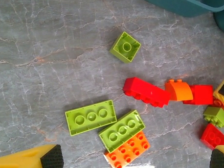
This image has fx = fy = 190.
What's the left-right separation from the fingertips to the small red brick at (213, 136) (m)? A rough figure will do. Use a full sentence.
The lateral move that lines the hand up with the small red brick at (213, 136) is 0.13 metres right.
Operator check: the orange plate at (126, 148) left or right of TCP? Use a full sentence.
From the hand's current position, the orange plate at (126, 148) is to the left.
